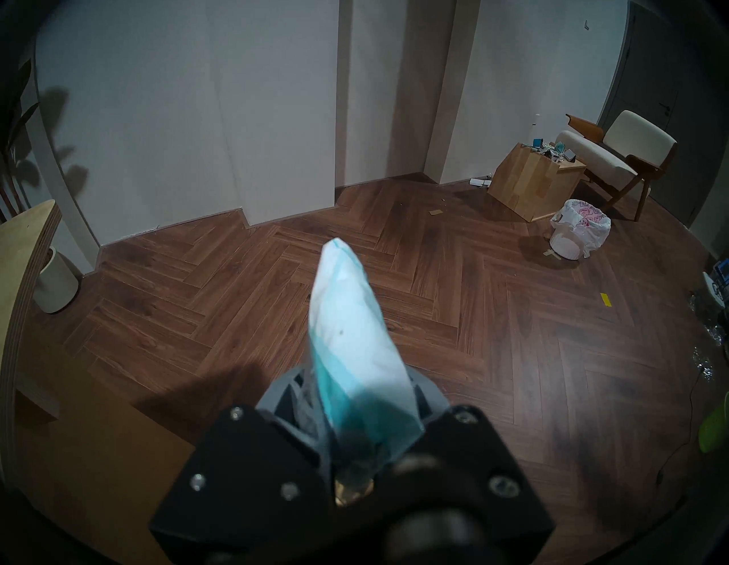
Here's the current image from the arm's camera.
Prompt: Camera-to-spot at pixel <425, 447> range, in centimeters?
Response: approximately 6.6 centimetres

Prompt: Estimate how far from the lens the spot at pixel <607, 305> is. Give it in centimeters.
Response: approximately 118.7 centimetres

Prompt: Tell me the distance between the camera and the spot at pixel <133, 476>. Give it in centimeters.
Response: approximately 32.0 centimetres

Prompt: how far away is the spot at pixel <607, 305> from the spot at pixel <608, 153>
Give it in centimeters.
Response: approximately 126.7 centimetres

Prompt: Do you think the spot at pixel <608, 153> or the spot at pixel <147, 350> is closer to the camera?
Response: the spot at pixel <147, 350>

